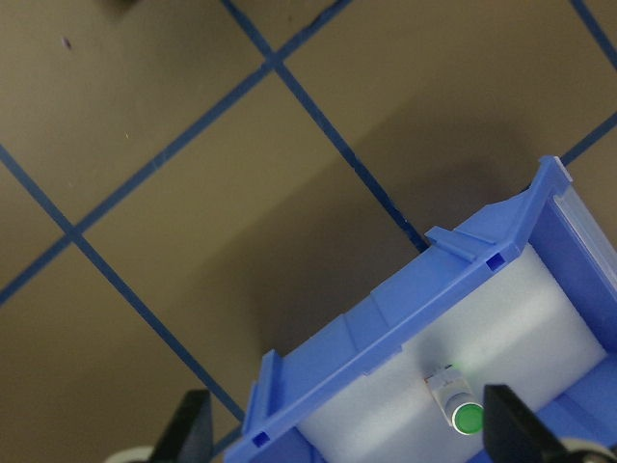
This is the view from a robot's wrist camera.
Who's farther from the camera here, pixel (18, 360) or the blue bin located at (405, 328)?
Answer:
pixel (18, 360)
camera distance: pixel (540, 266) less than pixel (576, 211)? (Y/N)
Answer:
N
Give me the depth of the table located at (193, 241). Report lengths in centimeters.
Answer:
41.1 cm
